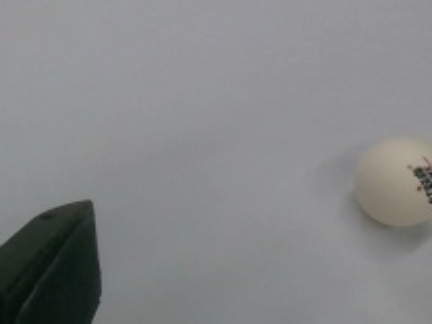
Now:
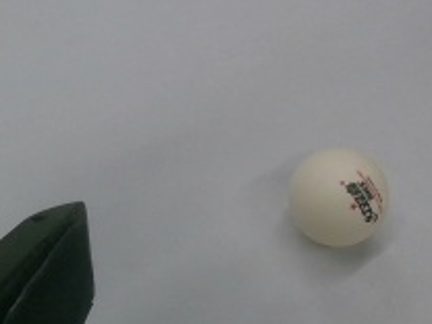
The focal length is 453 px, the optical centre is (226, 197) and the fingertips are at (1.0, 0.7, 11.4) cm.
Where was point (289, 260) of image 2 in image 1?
[350, 241]
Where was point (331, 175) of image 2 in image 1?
[398, 160]
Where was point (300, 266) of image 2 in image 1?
[363, 245]
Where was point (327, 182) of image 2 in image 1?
[395, 166]
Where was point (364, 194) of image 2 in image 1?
[429, 177]
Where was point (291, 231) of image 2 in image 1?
[355, 213]
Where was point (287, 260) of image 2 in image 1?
[351, 239]
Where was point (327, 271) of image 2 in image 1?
[386, 250]
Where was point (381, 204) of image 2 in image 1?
out of view
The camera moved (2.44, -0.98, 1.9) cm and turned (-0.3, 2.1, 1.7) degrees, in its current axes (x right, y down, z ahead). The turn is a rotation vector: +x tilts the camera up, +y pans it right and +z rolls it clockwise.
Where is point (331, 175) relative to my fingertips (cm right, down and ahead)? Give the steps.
In image 1: (398, 160)
Lens distortion: small
With the camera's turn undone = (398, 160) rotated by (0.3, -2.1, -1.7) degrees = (378, 153)
Shift in x = 378 − 331 = 47 px
Pixels from centre = 378 − 226 = 152 px
Depth = (focal length × move right − pixels from centre × move ahead) ÷ shift = (453 × 2.44 − 152 × 1.9) ÷ 47 = (1105.32 − 288.8) ÷ 47 = 816.52 ÷ 47 = 17.4 cm
Right of the camera = (x − centre x) × depth ÷ focal length = (331 − 226) × 17.4 ÷ 453 = 4.0 cm
Down from the camera = (y − centre y) × depth ÷ focal length = (175 − 197) × 17.4 ÷ 453 = -0.8 cm
From the fingertips = (right, down, depth) − fingertips = (4.0, -0.8, 17.4) − (1.0, 0.7, 11.4) = (3.0, -1.5, 6.0) cm
Between the fingers? no
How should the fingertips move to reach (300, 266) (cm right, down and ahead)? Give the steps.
In image 1: (363, 245)
Lens distortion: small
With the camera's turn undone = (363, 245) rotated by (0.3, -2.1, -1.7) degrees = (346, 238)
Shift in x = 346 − 300 = 46 px
Pixels from centre = 346 − 226 = 120 px
Depth = (focal length × move right − pixels from centre × move ahead) ÷ shift = (453 × 2.44 − 120 × 1.9) ÷ 46 = (1105.32 − 228) ÷ 46 = 877.32 ÷ 46 = 19.1 cm
Right of the camera = (x − centre x) × depth ÷ focal length = (300 − 226) × 19.1 ÷ 453 = 3.1 cm
Down from the camera = (y − centre y) × depth ÷ focal length = (266 − 197) × 19.1 ÷ 453 = 2.9 cm
From the fingertips = (right, down, depth) − fingertips = (3.1, 2.9, 19.1) − (1.0, 0.7, 11.4) = (2.1, 2.2, 7.7) cm
Between the fingers? no
